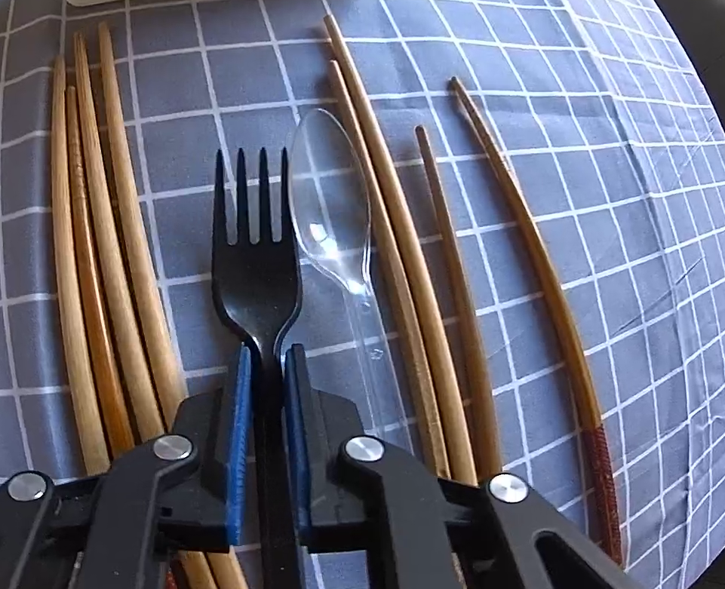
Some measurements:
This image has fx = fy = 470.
From the camera's viewpoint, the farther of the point at x=193, y=540 and the point at x=402, y=360 is the point at x=402, y=360.
Seen from the camera, the point at x=324, y=532 lies at a depth of 2.7 in.
The point at x=592, y=246 lies at roughly 7.0 in from the camera.
The distance from the camera to the point at x=152, y=464 comes out to 2.8 in.
